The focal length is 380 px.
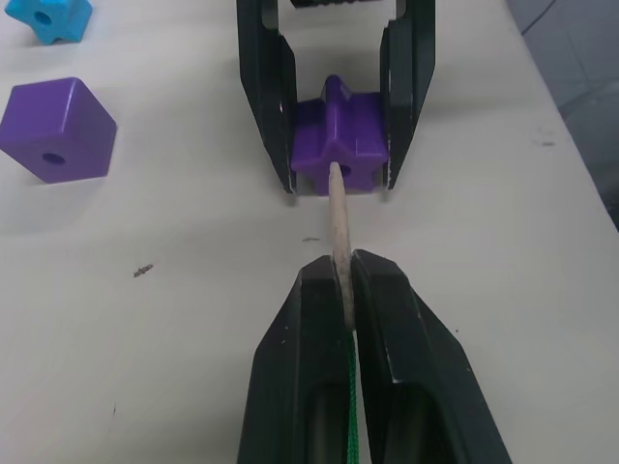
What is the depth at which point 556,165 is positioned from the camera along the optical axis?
0.140 m

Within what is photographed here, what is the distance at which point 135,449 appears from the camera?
0.366 ft

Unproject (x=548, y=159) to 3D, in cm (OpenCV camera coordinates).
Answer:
(9.0, -2.7, 14.1)

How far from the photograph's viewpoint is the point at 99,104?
0.158m

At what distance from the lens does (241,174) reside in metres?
0.153

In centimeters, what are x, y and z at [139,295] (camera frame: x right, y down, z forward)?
(-6.0, 2.2, 13.4)

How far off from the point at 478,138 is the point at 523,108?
2.5cm

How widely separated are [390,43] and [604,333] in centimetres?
10.9

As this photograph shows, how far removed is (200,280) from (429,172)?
0.093 metres

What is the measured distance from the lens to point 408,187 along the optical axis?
142 millimetres

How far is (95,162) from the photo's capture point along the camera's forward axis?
0.153 meters

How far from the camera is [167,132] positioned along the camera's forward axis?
0.168 metres

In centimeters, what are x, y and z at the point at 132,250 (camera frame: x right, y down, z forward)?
(-6.6, 0.7, 14.3)

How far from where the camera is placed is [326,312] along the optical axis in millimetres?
71

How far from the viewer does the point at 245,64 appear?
126 millimetres

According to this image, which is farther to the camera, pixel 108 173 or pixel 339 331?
pixel 108 173

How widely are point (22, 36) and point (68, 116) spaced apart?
12.6 cm

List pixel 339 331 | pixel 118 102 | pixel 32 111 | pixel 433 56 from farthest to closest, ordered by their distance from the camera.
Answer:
1. pixel 118 102
2. pixel 32 111
3. pixel 433 56
4. pixel 339 331

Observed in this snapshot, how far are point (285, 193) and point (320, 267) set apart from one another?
0.213 ft

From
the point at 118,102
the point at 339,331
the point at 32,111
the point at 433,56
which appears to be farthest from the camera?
the point at 118,102

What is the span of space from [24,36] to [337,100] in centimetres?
20.3

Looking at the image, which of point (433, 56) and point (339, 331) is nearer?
point (339, 331)

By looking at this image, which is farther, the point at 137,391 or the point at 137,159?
the point at 137,159
